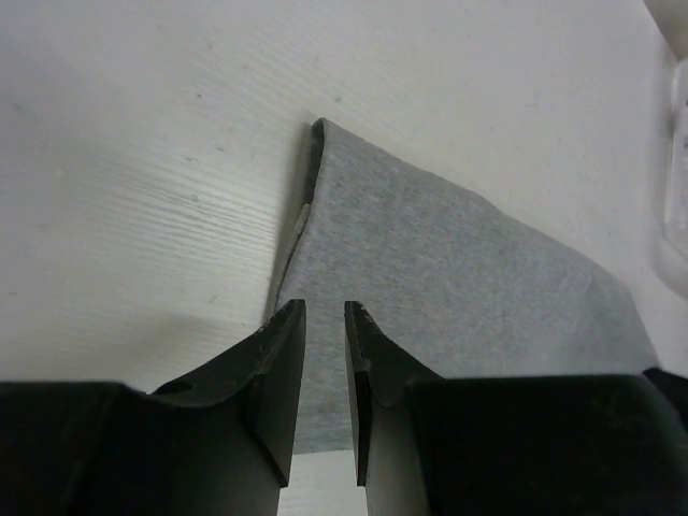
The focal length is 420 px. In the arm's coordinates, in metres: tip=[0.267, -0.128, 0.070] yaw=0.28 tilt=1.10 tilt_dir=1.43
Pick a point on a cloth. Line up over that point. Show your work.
Cloth: pixel (474, 290)
Spot straight below the gripper: (247, 307)
Offset right in the picture ≈ 0.166 m
Offset up in the picture ≈ 0.008 m
Picture right, in the arm's axes = (cos(yaw), sin(yaw)) = (cos(0.28), sin(0.28)) = (0.961, 0.276)
Picture up, in the arm's axes = (-sin(yaw), cos(yaw)) = (-0.276, 0.961)
Move = offset right * picture right + offset up * picture up = 0.166 * (0.961, 0.276) + 0.008 * (-0.276, 0.961) = (0.157, 0.054) m
Goal = tip + move = (0.267, -0.128) + (0.157, 0.054) = (0.424, -0.074) m
Distance to move = sqrt(0.157^2 + 0.054^2) = 0.166 m
Lined up before moving (within 0.02 m)? 0.166 >= 0.02, so no
